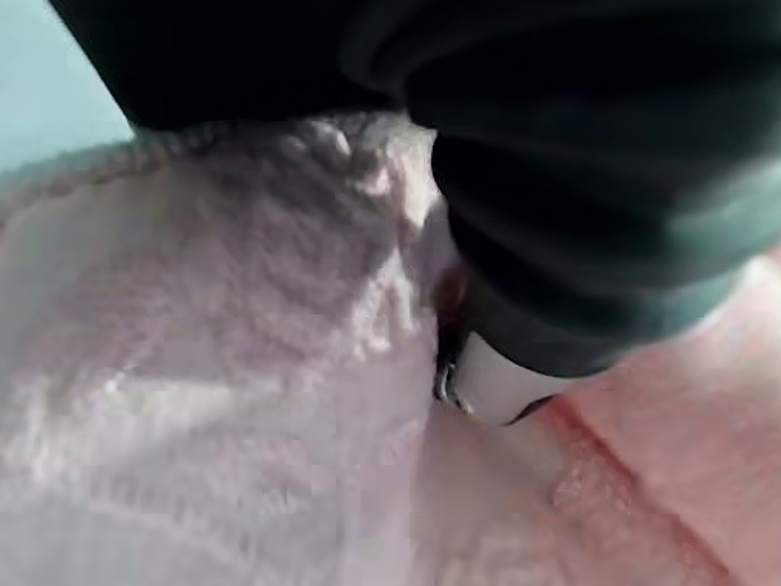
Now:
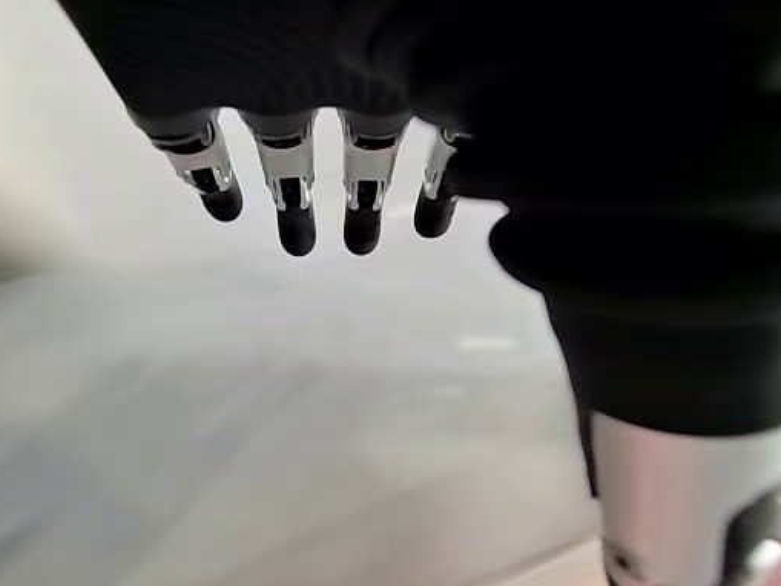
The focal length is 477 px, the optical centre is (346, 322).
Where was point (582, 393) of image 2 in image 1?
on the gripper
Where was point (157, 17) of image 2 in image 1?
on the gripper
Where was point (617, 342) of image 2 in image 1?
on the gripper
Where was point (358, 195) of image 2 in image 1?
moved
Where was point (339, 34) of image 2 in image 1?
on the gripper
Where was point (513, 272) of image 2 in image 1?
on the gripper
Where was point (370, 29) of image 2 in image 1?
on the gripper
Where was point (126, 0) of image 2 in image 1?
on the gripper
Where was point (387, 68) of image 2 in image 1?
on the gripper
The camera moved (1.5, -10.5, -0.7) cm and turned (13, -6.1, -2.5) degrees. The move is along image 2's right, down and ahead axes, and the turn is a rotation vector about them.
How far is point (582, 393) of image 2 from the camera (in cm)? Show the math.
In image 1: it moves with the camera, so can't triangulate
Depth by eye ~ 7.3 cm
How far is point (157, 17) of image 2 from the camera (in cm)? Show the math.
In image 1: it moves with the camera, so can't triangulate
Depth by eye ~ 6.3 cm
